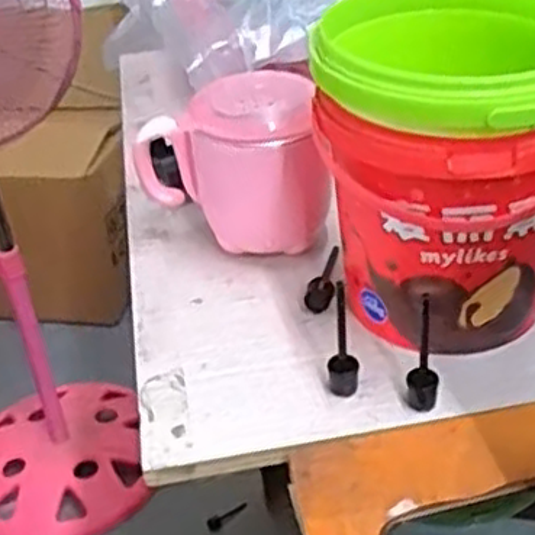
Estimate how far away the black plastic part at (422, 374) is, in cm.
42.0
